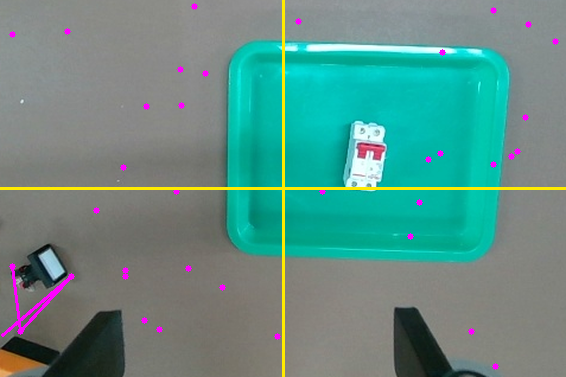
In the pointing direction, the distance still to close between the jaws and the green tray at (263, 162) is 428 millimeters.
